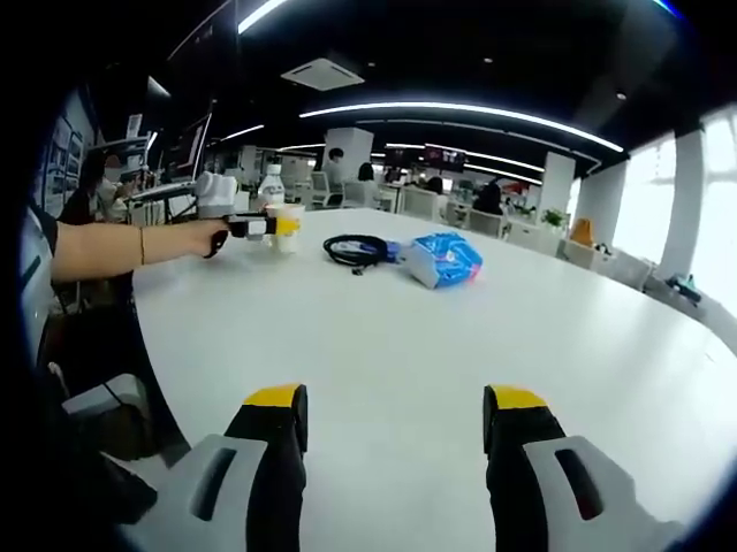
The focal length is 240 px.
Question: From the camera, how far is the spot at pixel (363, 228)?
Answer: roughly 798 mm

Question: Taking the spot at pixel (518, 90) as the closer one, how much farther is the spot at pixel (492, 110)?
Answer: roughly 613 mm

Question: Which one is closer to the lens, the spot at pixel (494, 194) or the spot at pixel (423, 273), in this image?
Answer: the spot at pixel (423, 273)

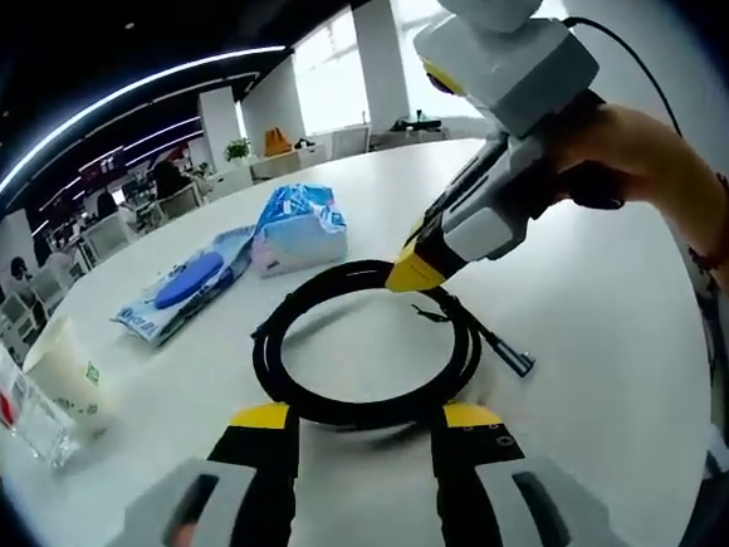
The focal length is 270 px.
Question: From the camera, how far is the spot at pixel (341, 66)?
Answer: roughly 2847 mm

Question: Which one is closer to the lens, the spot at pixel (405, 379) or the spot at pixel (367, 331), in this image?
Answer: the spot at pixel (405, 379)

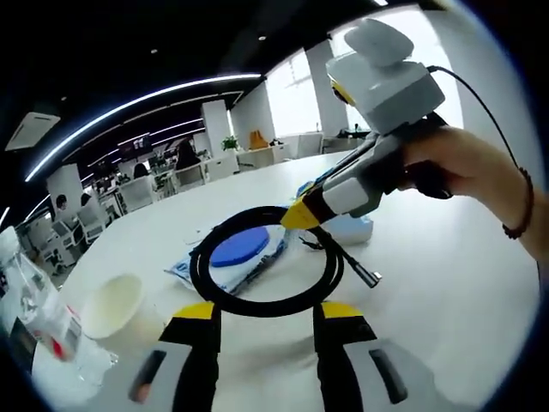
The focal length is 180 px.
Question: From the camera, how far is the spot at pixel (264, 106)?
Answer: roughly 4146 mm

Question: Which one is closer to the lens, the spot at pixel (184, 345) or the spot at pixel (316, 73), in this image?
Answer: the spot at pixel (184, 345)

